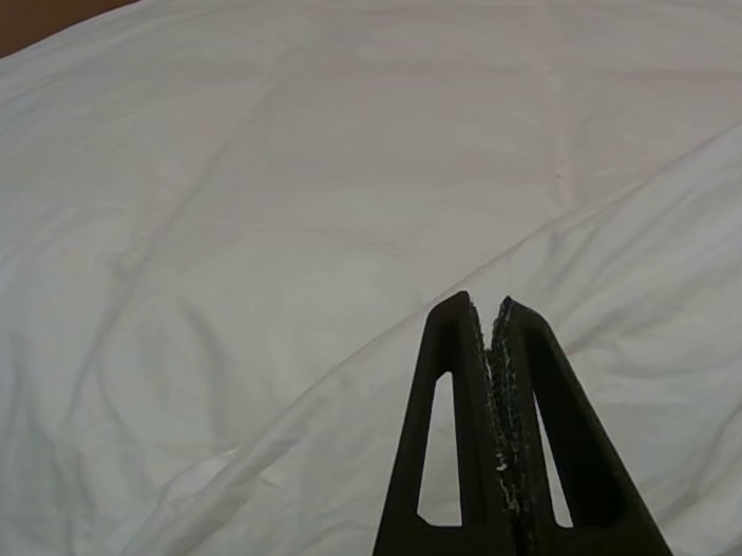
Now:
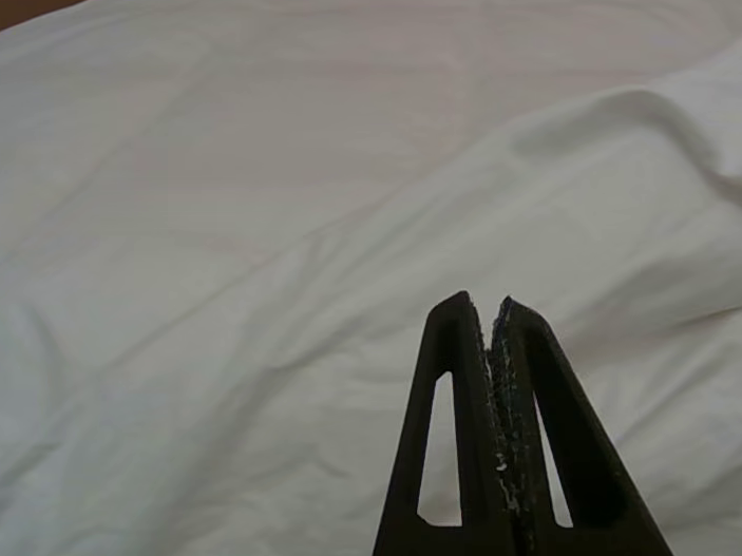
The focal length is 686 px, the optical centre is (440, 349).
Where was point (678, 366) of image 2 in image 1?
out of view
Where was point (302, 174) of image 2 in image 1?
[426, 173]
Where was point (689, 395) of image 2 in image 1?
out of view
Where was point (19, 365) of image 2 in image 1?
[181, 362]
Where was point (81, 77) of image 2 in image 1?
[167, 75]
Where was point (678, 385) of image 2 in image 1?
out of view
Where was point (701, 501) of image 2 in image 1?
out of view
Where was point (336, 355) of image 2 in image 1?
[593, 350]
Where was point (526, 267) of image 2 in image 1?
out of view
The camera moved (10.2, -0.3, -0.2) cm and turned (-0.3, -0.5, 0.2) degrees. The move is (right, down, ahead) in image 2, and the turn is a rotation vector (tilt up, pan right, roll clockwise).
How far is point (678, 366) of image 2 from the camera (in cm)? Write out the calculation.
In image 1: out of view, so can't triangulate
Estimated depth ≈ 31.0 cm
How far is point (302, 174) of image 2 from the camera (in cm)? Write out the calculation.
In image 1: (426, 173)
Lens distortion: small
Without the rotation = (426, 173) rotated by (0.3, 0.5, -0.2) degrees = (431, 169)
Shift in x = 431 - 302 = 129 px
Pixels from centre = 431 - 440 = -9 px
Depth = (focal length · move right - pixels from centre · move ahead) / shift = (686 · 10.2 - (-9) · (-0.2)) / 129 = (6997.2 - 1.8) / 129 = 6995.4 / 129 = 54.2 cm
